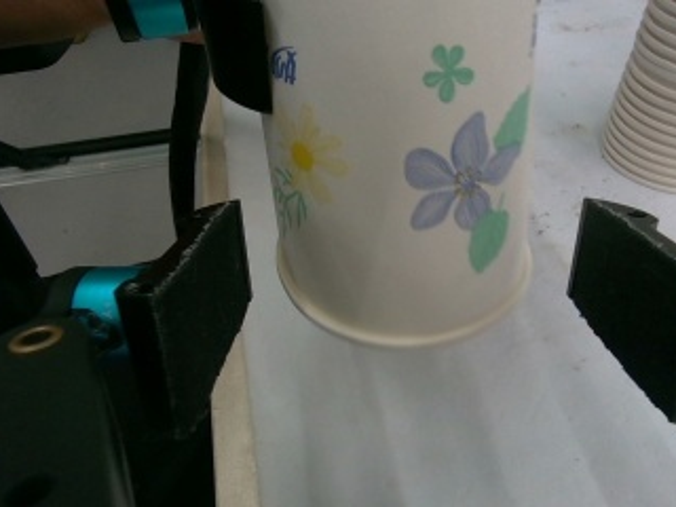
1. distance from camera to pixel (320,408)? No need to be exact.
about 168 mm
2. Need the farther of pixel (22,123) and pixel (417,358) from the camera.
pixel (22,123)
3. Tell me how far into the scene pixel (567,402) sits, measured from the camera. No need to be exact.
about 158 mm
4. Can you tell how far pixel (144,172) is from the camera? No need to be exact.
about 1374 mm
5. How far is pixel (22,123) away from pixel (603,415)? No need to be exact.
about 1890 mm
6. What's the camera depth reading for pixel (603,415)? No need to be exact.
about 153 mm
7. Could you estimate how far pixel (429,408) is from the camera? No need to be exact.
about 163 mm
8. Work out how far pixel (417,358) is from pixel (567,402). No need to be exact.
about 56 mm
